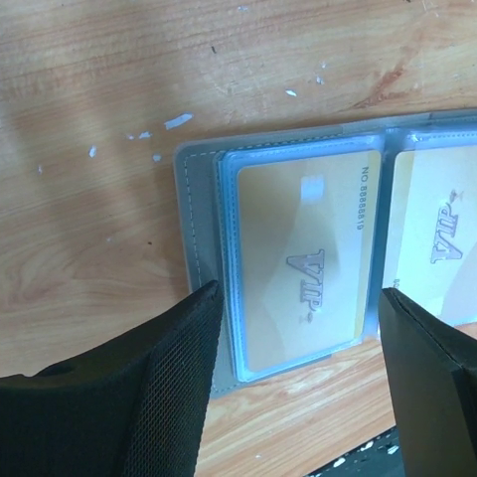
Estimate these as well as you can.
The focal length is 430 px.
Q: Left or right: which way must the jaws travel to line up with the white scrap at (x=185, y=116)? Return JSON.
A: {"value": "left"}
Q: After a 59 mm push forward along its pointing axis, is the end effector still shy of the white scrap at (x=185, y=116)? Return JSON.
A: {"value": false}
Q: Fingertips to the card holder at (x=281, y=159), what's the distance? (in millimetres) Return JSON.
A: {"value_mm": 47}
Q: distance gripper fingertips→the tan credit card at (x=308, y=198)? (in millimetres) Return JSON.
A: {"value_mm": 34}
